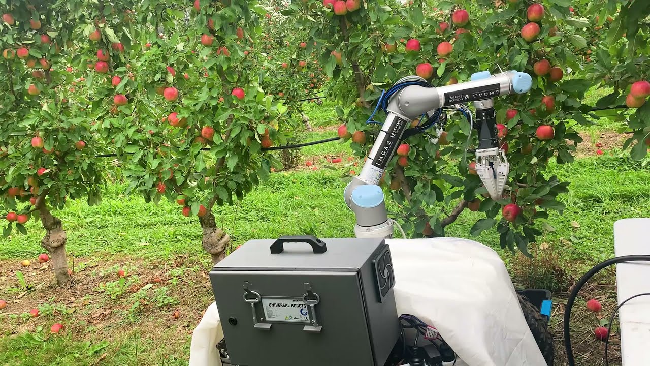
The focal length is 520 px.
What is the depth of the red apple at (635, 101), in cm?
169.1
